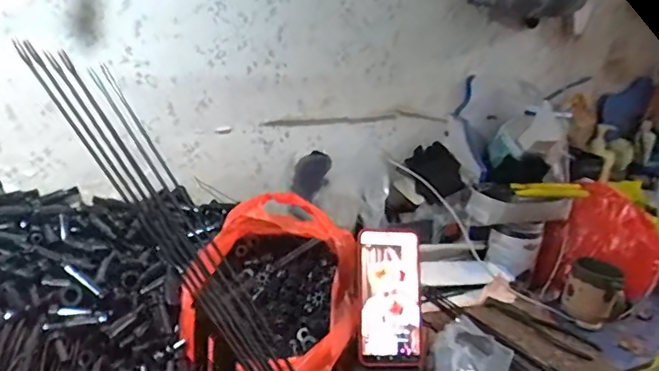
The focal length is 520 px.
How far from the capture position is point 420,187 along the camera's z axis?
3.202 ft

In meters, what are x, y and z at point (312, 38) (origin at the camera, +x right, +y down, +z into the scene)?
(-0.029, -0.248, 0.868)

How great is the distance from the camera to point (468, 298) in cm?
86.6

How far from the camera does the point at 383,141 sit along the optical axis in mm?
1014

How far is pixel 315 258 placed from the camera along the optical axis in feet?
2.347

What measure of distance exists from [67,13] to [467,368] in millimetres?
705

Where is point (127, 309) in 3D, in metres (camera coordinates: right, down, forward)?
(-0.237, 0.145, 0.606)

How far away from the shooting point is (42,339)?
1.808 feet

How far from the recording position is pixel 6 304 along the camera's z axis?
0.636 m

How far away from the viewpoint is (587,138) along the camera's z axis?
1140 millimetres

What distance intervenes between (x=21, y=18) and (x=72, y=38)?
64 mm

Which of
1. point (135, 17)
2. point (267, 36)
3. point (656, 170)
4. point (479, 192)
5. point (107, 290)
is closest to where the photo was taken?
point (107, 290)

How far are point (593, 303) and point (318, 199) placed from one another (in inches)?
19.95

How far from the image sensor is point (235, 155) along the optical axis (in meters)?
0.912

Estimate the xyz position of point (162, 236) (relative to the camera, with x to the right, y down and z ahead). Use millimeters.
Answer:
(-254, 78, 787)

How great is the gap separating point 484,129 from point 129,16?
27.93 inches

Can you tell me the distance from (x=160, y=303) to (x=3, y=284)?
0.701 ft

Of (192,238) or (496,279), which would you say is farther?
(496,279)

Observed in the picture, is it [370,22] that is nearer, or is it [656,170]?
[370,22]

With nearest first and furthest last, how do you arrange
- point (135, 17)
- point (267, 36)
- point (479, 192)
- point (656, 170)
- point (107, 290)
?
point (107, 290)
point (135, 17)
point (267, 36)
point (479, 192)
point (656, 170)

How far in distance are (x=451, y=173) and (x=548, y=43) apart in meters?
0.373

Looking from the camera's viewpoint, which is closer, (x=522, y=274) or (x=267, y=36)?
(x=267, y=36)

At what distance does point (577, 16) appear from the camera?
3.338ft
